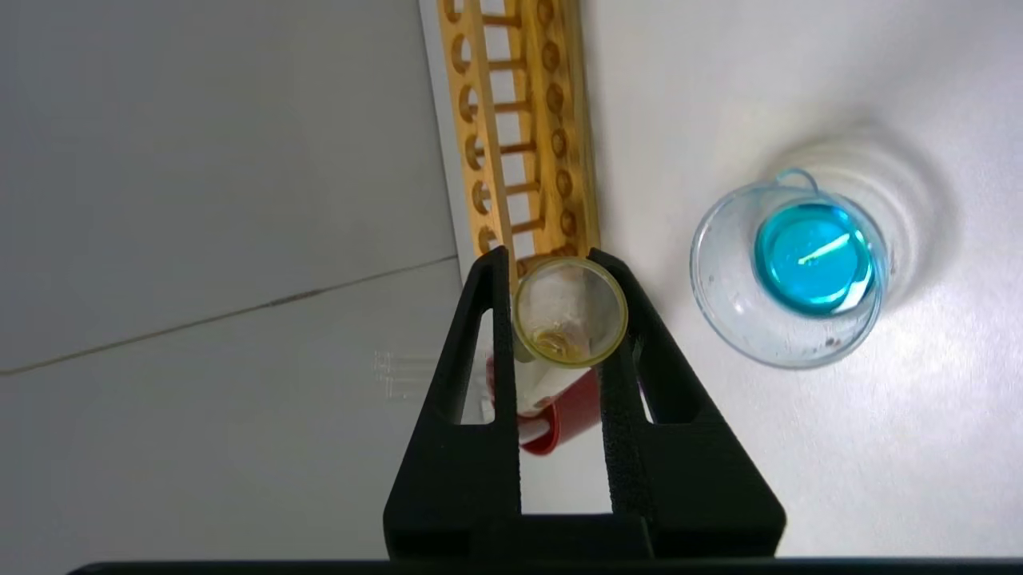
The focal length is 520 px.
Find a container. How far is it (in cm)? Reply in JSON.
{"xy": [792, 275], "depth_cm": 26.7}
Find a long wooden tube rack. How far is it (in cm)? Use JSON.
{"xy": [520, 120], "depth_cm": 39.4}
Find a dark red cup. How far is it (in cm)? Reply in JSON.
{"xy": [572, 414], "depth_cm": 33.4}
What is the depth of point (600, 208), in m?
0.371
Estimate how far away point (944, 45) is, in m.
0.200
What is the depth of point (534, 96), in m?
0.376
